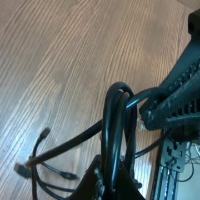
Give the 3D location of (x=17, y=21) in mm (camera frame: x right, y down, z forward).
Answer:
(-220, -208, 492)

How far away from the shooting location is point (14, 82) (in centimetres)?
43.6

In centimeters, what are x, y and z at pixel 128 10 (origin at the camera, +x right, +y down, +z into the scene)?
(9.8, -30.9, 61.9)

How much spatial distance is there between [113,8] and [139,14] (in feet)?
0.31

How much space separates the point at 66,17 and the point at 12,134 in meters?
0.36

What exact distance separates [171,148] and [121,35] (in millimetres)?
368

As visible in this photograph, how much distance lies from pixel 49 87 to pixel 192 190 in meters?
1.39

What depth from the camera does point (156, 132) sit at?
1.603ft

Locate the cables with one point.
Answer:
(112, 122)

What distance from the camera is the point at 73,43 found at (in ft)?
1.69

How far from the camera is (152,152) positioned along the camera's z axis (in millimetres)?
465

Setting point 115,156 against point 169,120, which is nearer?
point 115,156

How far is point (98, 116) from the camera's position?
46.2cm

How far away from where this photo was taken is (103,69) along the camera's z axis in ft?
1.68

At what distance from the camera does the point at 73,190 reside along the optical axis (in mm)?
391

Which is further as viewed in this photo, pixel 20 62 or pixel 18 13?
pixel 18 13

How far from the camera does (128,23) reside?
598 mm

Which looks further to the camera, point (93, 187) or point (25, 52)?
point (25, 52)
